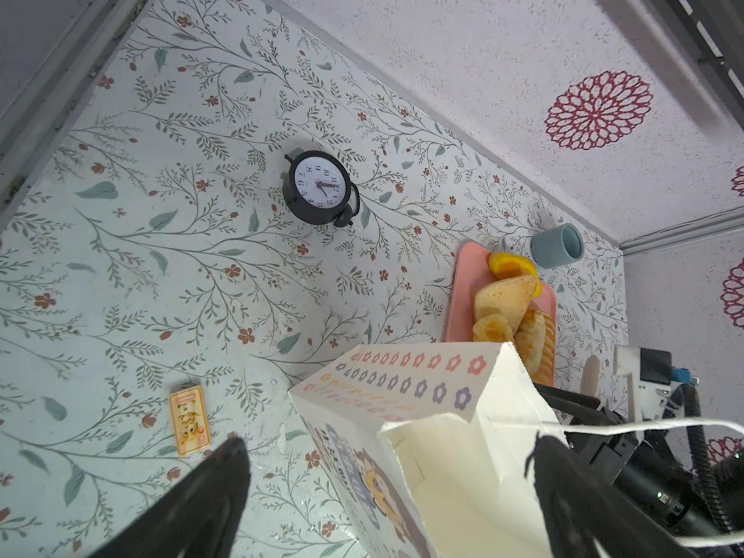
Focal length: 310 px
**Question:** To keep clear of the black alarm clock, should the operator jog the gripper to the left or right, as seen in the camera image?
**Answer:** Right.

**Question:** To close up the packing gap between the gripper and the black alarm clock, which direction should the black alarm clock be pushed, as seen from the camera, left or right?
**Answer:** Right.

